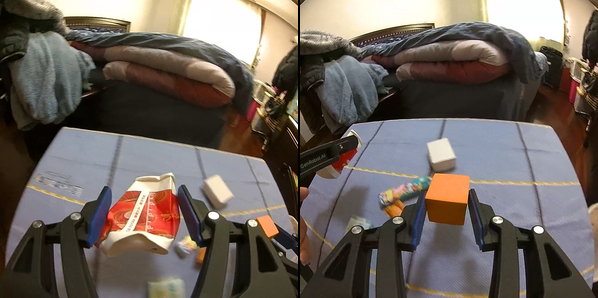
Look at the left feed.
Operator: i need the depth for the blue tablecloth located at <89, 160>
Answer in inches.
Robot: 8.9 in
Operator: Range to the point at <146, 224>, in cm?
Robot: 8.2 cm
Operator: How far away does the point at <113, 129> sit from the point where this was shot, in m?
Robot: 0.697 m
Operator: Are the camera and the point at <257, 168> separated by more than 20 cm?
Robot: yes
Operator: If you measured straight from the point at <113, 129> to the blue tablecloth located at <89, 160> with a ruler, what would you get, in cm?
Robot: 49.3 cm
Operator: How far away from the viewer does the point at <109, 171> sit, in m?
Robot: 0.218 m
